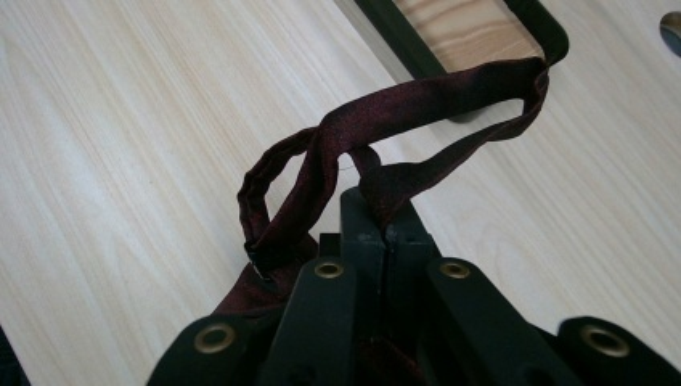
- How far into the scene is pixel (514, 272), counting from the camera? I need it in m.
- It's 0.224 metres away.
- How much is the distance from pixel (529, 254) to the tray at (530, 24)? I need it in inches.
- Close to 6.8 inches.
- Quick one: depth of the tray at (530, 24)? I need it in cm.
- 26.1 centimetres, roughly.
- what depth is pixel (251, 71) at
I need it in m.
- Looks like 0.232 metres.
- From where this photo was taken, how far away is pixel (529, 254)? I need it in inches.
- I'd say 9.0 inches.
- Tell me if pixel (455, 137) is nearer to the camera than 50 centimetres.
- Yes.
